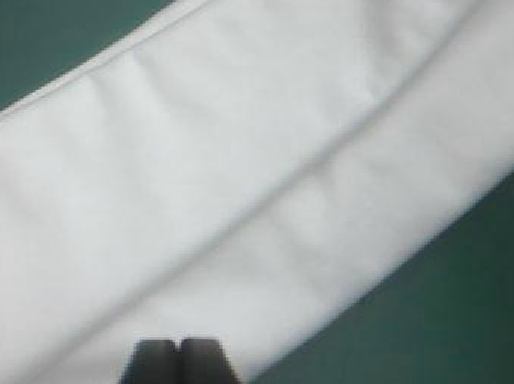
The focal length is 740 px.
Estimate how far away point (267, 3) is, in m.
0.30
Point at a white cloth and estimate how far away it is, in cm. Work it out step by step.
Location: (250, 158)
Opposite edges: (80, 69), (260, 369)
Size in pixels = sqrt((260 - 80)^2 + (369 - 69)^2) = 350 px
Real size ≈ 12.5 cm
Depth = focal length * real size / size in pixels = 740 * 12.5 / 350 = 26.4 cm
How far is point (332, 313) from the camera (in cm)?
26.1
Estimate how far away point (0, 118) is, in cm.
26.6
